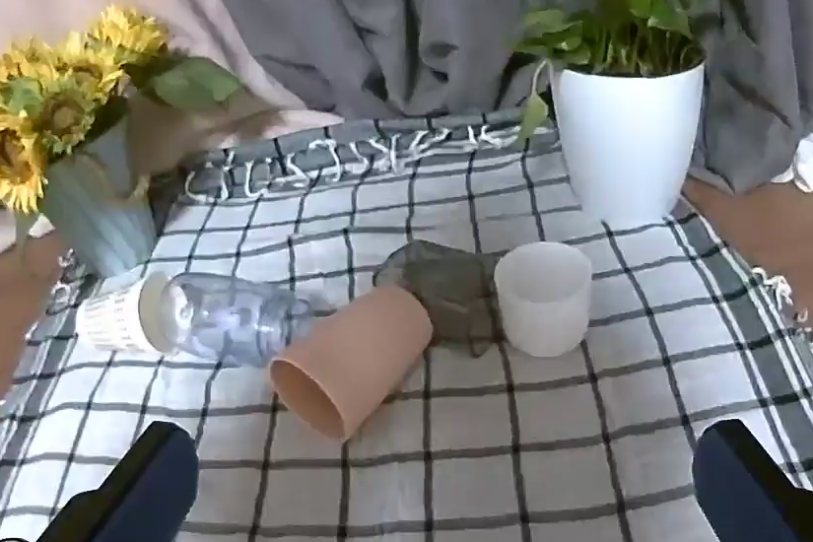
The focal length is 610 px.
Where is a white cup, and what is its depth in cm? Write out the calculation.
Position in the image: (542, 279)
Edge pixels: (543, 241), (543, 357)
Size in pixels = 357 - 241 = 116 px
Real size ~ 8.3 cm
Distance from the camera = focal length * real size / size in pixels = 610 * 8.3 / 116 = 43.6 cm
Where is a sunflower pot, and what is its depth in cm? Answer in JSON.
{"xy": [93, 199], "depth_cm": 54.0}
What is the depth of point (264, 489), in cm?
37.2
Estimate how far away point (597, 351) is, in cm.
43.0
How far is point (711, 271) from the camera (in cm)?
47.4
